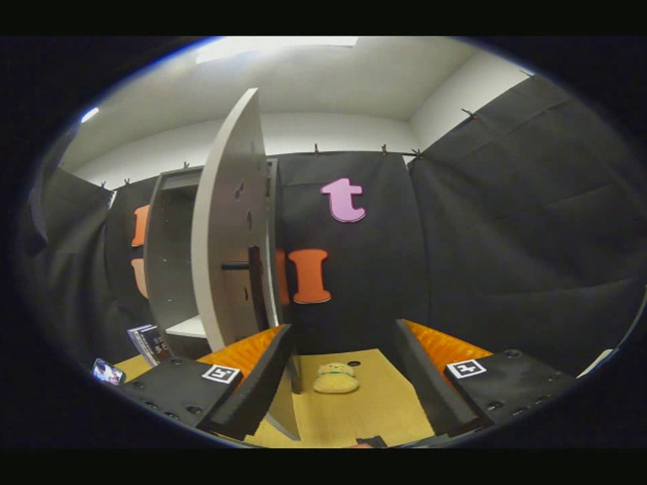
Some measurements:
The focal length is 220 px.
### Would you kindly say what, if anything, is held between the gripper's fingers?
Nothing, it appears empty.

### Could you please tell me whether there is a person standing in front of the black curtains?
No, there isn't.

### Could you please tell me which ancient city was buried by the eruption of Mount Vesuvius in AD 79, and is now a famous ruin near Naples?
Pompeii

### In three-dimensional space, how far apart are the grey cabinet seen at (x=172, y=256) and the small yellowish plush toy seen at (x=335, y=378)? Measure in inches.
27.7

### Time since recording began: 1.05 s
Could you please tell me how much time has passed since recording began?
It has been 1.05 seconds since recording began.

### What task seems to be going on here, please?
The gripper seems to be opening or closing a cabinet door, or getting ready to move something near it.

